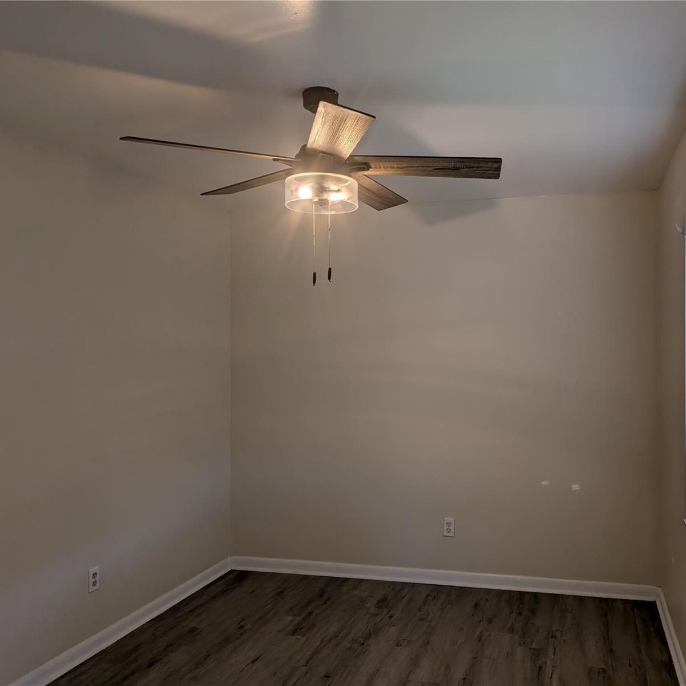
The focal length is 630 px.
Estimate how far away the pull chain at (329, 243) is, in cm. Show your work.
Endpoints: (329, 214), (329, 281)
Real size ≈ 24.9 cm
Size in pixels = 281 − 214 = 67 px
Distance = focal length × real size / size in pixels = 630 × 24.9 / 67 = 234.1 cm
